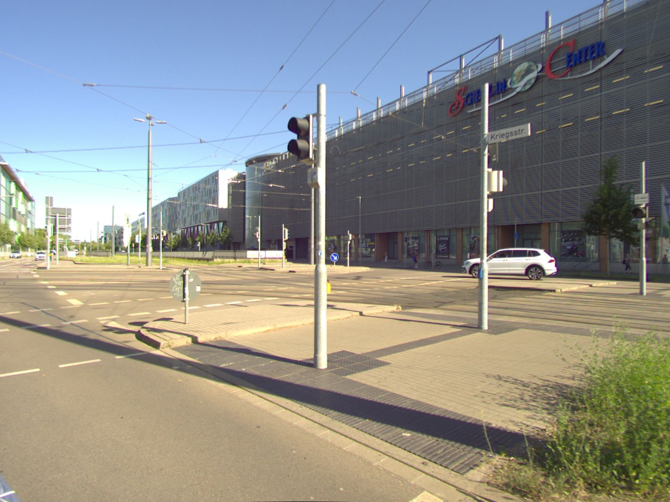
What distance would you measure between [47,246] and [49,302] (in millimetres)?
23280

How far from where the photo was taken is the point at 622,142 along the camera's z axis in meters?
37.7

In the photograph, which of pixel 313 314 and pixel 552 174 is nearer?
pixel 313 314

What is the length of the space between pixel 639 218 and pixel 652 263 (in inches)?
371

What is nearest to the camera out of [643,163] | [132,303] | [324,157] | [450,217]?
[324,157]

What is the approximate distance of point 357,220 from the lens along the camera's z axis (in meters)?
69.0

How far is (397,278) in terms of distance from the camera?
944 inches

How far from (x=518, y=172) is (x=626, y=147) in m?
9.78

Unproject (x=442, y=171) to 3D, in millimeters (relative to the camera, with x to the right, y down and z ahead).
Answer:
(13687, -9926, 54911)

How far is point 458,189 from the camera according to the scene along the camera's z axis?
5209cm

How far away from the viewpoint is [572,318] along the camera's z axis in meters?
9.51

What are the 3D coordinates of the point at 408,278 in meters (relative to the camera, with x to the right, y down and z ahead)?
(4.03, 1.49, 23.68)

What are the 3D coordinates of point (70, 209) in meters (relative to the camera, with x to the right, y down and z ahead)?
(-23.97, -3.68, 36.21)

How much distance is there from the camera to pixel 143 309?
10.5 metres

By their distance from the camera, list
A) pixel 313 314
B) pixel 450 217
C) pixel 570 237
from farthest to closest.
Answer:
pixel 450 217 → pixel 570 237 → pixel 313 314

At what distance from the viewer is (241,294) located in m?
14.1

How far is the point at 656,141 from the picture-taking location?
3581cm

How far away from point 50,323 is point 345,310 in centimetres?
633

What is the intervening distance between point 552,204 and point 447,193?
43.8 ft

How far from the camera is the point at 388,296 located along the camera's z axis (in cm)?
1416

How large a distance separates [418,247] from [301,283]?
1591 inches

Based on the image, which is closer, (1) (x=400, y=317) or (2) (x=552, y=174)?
(1) (x=400, y=317)

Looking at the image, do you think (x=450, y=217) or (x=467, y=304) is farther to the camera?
(x=450, y=217)
